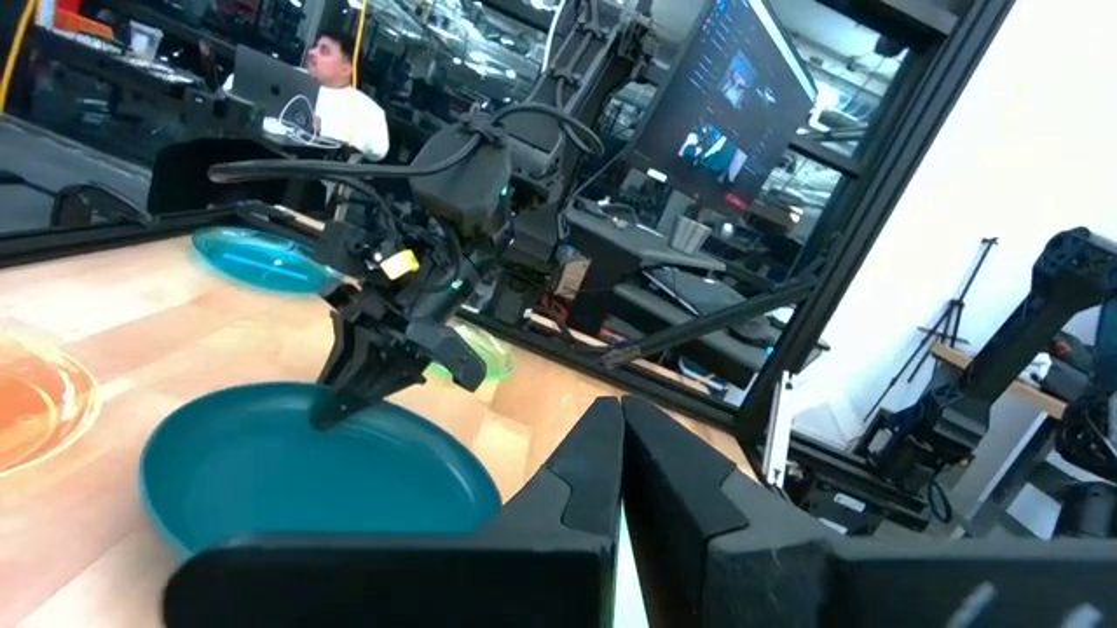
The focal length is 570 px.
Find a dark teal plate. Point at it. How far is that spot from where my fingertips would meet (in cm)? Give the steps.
Where the fingertips would meet: pixel (616, 418), depth ≈ 11.0 cm
Dark teal plate: pixel (246, 473), depth ≈ 33.3 cm
Forward = object depth − fingertip depth = 33.3 − 11.0 = 22.3 cm
Right of the fingertips ≈ -19.8 cm
Down from the fingertips ≈ 7.2 cm
Distance = √(forward² + right² + down²) = √(22.3² + (-19.8)² + 7.2²) = 30.7 cm
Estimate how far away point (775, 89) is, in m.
1.188
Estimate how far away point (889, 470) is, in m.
0.787
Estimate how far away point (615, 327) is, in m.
1.122
